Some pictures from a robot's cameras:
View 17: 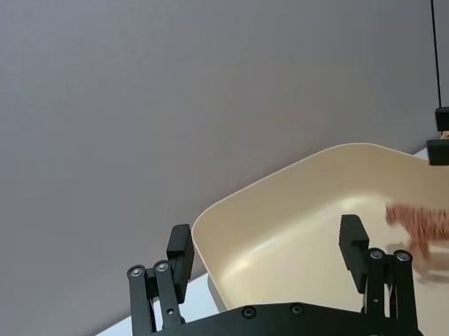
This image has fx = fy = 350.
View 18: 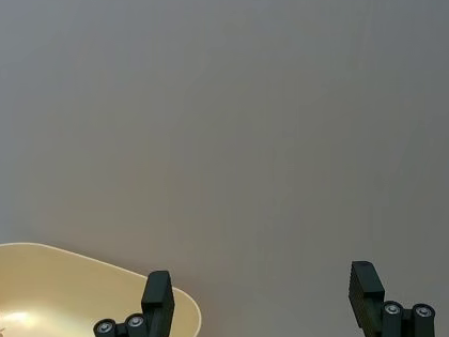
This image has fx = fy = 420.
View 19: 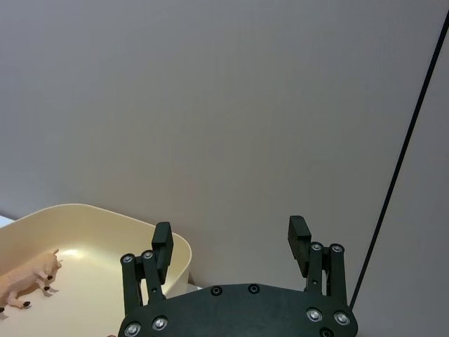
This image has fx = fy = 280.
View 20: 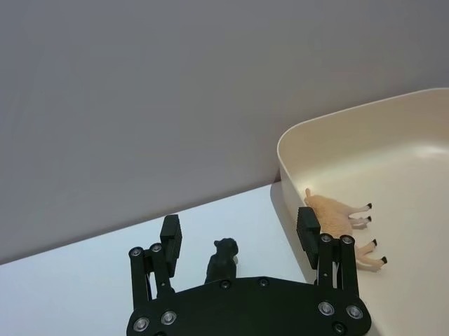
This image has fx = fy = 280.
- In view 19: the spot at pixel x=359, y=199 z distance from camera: 0.31 meters
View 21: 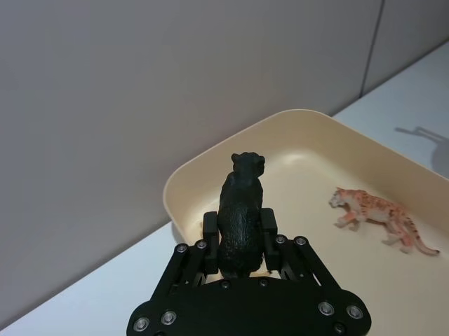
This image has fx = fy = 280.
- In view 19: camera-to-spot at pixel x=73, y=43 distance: 0.36 meters
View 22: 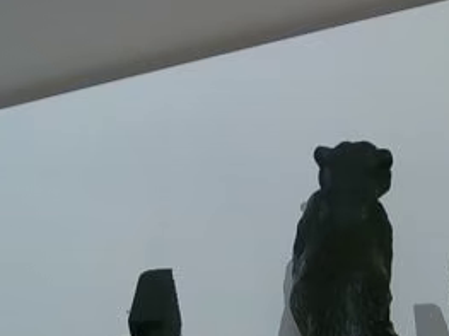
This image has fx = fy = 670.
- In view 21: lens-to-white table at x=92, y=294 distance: 0.31 meters
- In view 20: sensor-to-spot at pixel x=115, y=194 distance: 0.34 meters
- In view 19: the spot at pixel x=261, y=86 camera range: 0.31 meters
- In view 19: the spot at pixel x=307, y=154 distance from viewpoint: 0.31 meters
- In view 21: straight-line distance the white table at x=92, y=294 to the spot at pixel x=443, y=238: 0.41 meters
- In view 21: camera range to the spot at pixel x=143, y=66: 0.24 meters
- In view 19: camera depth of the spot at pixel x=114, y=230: 0.40 meters
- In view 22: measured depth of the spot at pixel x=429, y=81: 0.26 meters
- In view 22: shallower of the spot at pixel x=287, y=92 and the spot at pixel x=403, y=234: the spot at pixel x=403, y=234
